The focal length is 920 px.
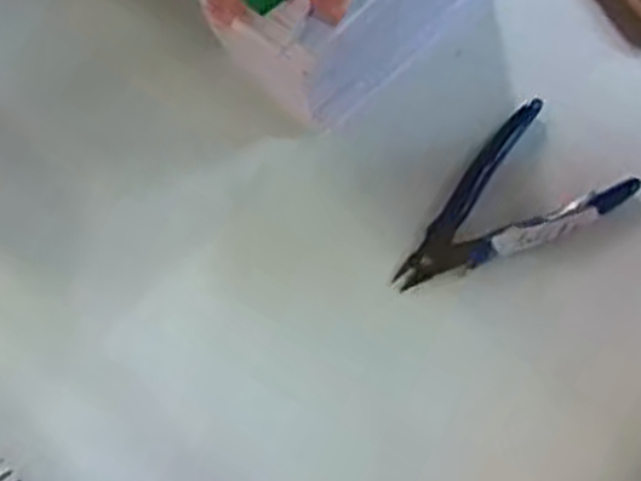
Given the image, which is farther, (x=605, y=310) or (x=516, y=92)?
(x=516, y=92)

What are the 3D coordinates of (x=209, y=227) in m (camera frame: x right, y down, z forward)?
(-0.054, -0.006, 0.455)

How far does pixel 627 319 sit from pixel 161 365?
0.22m

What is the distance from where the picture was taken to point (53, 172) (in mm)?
478

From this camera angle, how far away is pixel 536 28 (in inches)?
19.20

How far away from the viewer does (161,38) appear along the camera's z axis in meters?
0.51

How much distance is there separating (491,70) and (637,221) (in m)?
0.11

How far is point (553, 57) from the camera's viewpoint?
0.48m

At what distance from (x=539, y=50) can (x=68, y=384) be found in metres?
0.29

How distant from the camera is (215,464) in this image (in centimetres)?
41.4

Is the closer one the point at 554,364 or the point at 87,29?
the point at 554,364

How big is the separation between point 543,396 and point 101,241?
225 millimetres

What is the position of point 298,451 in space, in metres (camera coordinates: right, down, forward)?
(-0.009, 0.095, 0.415)

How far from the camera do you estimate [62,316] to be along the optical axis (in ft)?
1.47

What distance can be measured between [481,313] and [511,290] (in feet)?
0.06

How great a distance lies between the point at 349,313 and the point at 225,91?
14.0 cm

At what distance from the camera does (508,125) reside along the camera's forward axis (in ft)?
1.53

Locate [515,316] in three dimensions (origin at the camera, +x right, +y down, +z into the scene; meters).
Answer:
(0.092, 0.036, 0.428)

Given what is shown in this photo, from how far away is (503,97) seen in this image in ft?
1.58

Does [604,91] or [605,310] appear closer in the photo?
[605,310]

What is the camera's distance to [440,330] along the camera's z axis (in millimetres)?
428
